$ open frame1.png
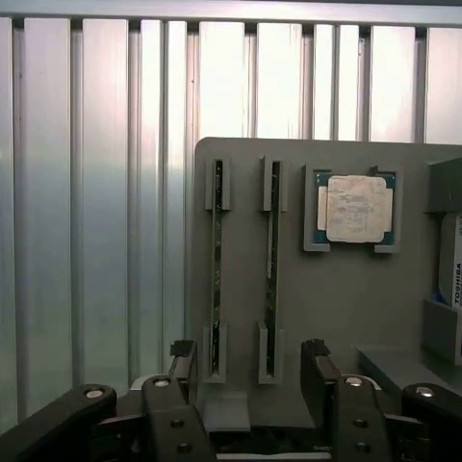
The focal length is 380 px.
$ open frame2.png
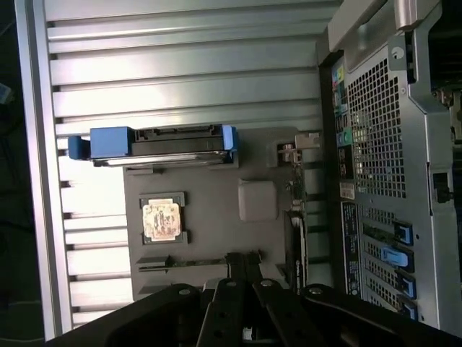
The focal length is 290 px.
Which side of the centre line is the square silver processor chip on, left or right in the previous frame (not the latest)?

right

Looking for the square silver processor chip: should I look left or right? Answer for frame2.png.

left

